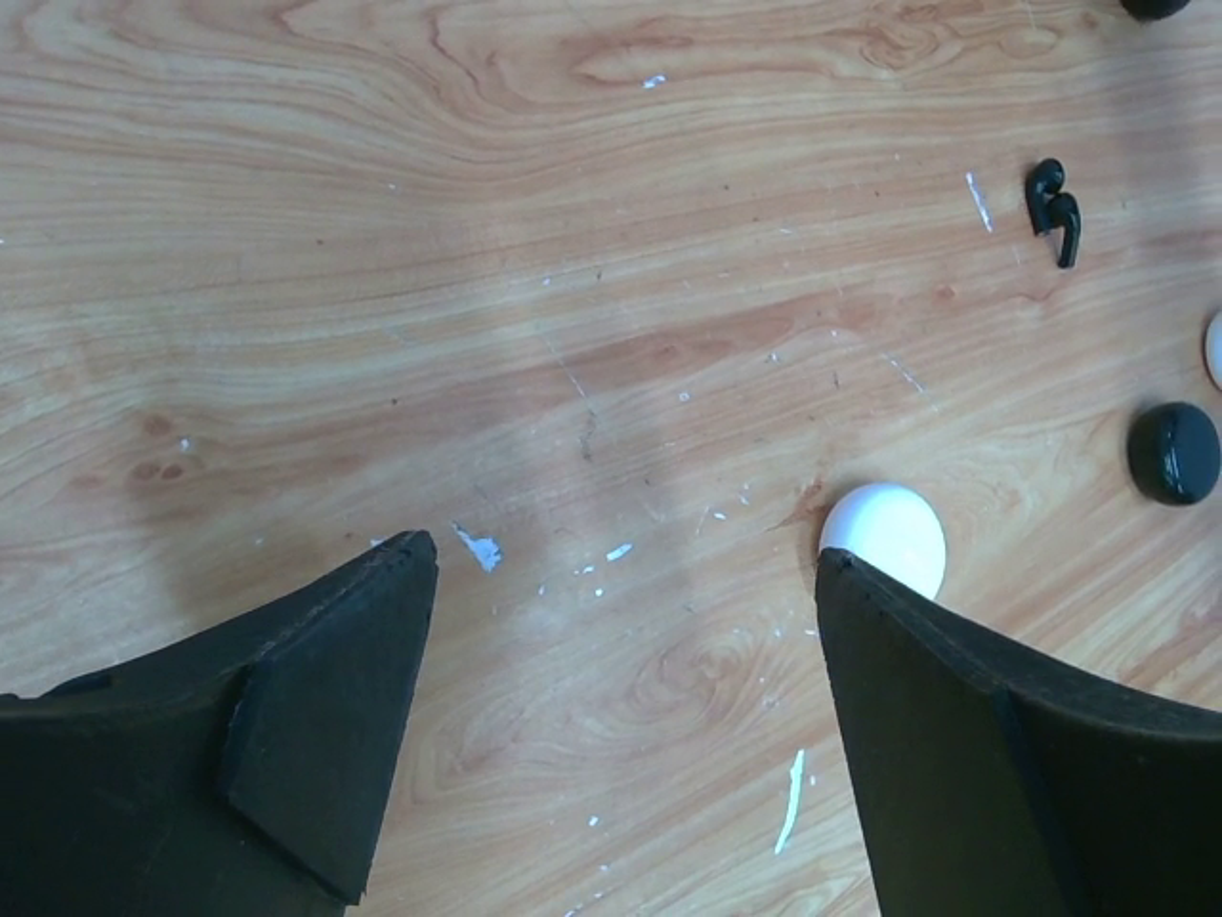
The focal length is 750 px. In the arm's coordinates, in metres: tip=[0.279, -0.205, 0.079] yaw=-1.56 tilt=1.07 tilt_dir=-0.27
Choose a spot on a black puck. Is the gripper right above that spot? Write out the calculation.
Black puck: pixel (1173, 438)
Going straight down, the gripper lands at: (513, 557)
Offset right in the picture: about 0.304 m
Offset up in the picture: about 0.060 m
Picture right, in the arm's axes = (cos(yaw), sin(yaw)) = (cos(-1.56), sin(-1.56)) = (0.011, -1.000)
Picture up, in the arm's axes = (-sin(yaw), cos(yaw)) = (1.000, 0.011)
Move = offset right * picture right + offset up * picture up = 0.304 * (0.011, -1.000) + 0.060 * (1.000, 0.011) = (0.063, -0.303) m
Goal = tip + move = (0.279, -0.205) + (0.063, -0.303) = (0.342, -0.508) m
Length of the move = sqrt(0.063^2 + (-0.303)^2) = 0.309 m
Lined up (within 0.02 m)? 0.309 >= 0.02, so no
